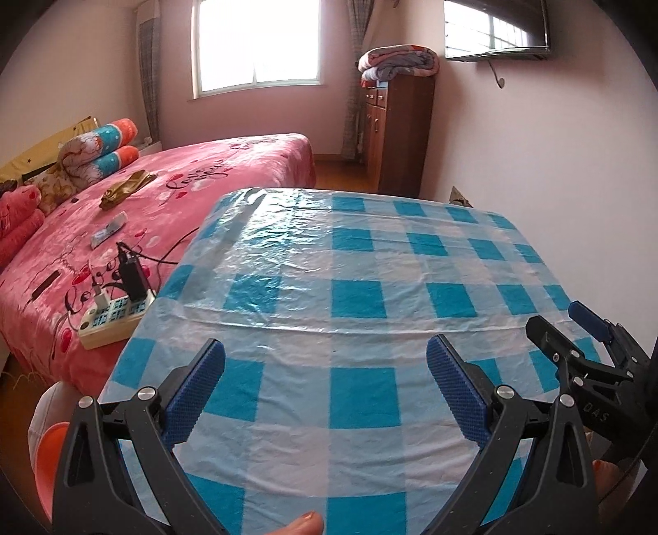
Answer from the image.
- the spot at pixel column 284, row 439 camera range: 15.4 cm
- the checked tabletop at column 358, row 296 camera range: 27.1 cm
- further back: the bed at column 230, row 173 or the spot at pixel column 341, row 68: the spot at pixel column 341, row 68
